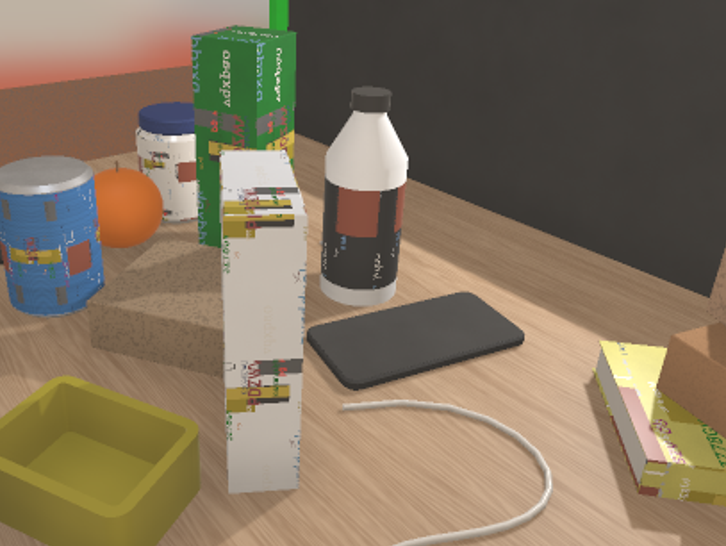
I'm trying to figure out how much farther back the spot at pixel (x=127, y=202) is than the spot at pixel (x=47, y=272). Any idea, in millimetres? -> 91 mm
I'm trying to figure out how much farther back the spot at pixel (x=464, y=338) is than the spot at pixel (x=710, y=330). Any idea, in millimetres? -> 76 mm
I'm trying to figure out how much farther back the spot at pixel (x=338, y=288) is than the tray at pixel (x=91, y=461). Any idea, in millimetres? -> 175 mm
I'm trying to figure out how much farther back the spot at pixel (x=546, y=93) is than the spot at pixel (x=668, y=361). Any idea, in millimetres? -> 262 mm
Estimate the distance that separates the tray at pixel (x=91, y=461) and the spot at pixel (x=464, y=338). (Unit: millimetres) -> 273 mm
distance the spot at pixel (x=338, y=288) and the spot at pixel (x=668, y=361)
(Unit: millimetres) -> 241 mm
